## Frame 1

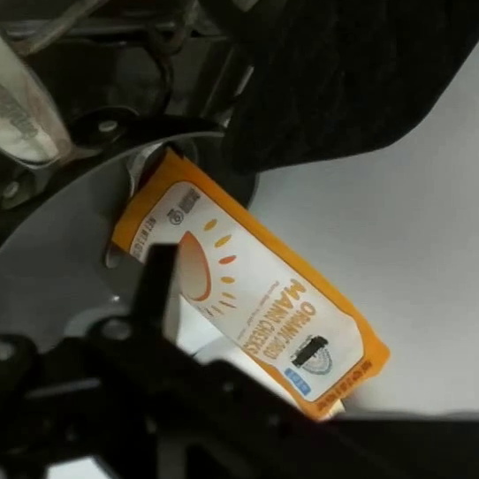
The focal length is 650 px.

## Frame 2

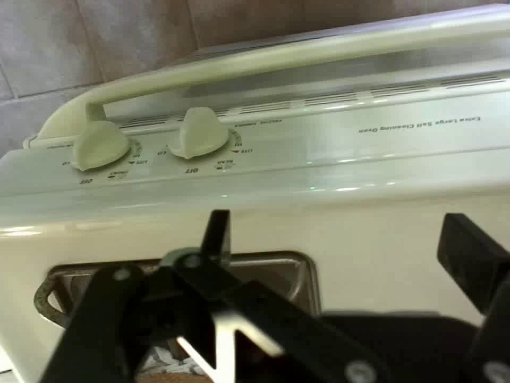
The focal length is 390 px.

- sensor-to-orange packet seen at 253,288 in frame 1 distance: 0.396 meters
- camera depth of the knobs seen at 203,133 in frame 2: 0.316 meters
